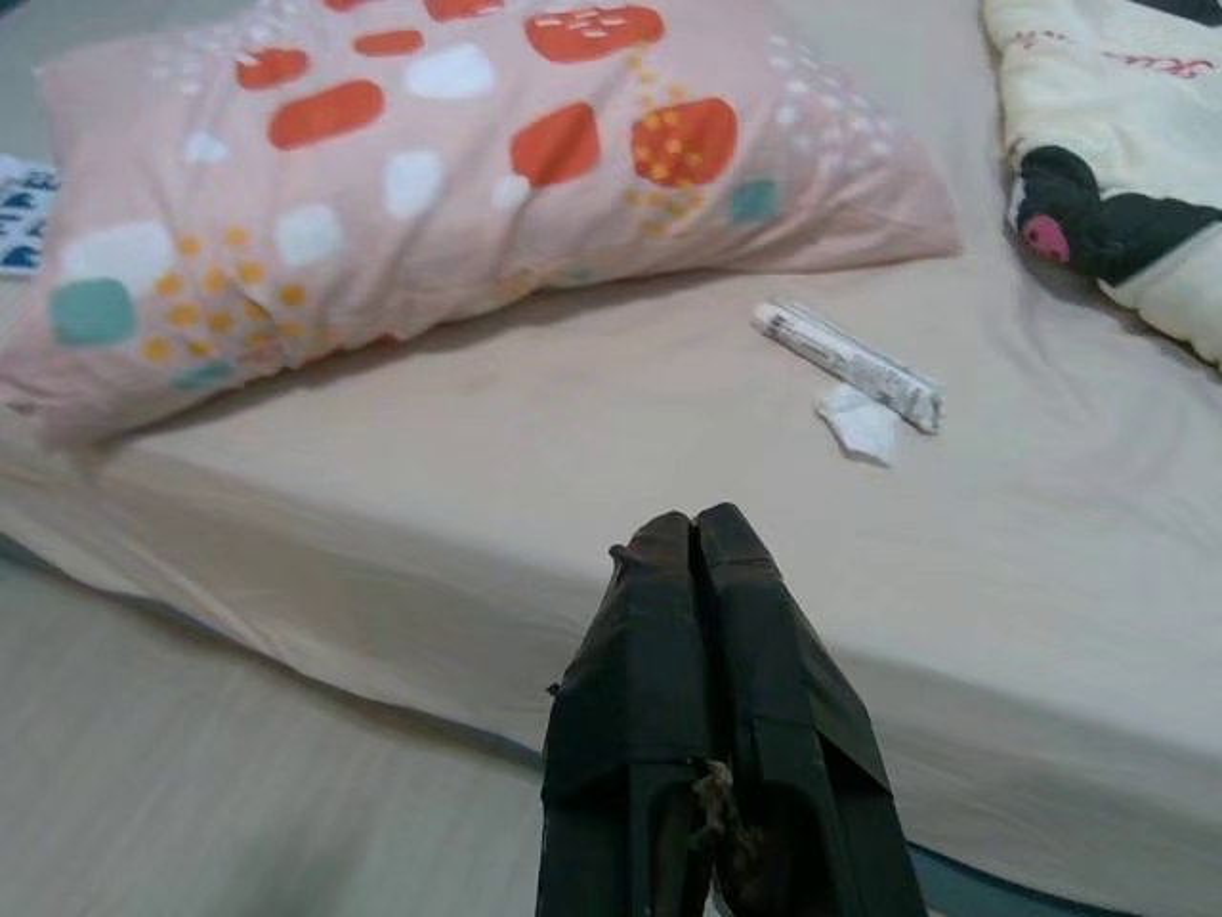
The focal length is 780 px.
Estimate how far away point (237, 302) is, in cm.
48.6
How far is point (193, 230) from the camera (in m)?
0.478
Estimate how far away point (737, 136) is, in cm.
51.1
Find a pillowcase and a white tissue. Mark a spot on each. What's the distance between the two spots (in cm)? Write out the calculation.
Pillowcase: pixel (302, 180), depth ≈ 48.2 cm
White tissue: pixel (863, 425), depth ≈ 48.4 cm
Gap in the image plane ≈ 38.0 cm
Depth gap = 48.4 − 48.2 = 0.2 cm
Straight-line distance = √(gap in the image plane² + depth gap²) = √(38.0² + 0.2²) = 38.0 cm
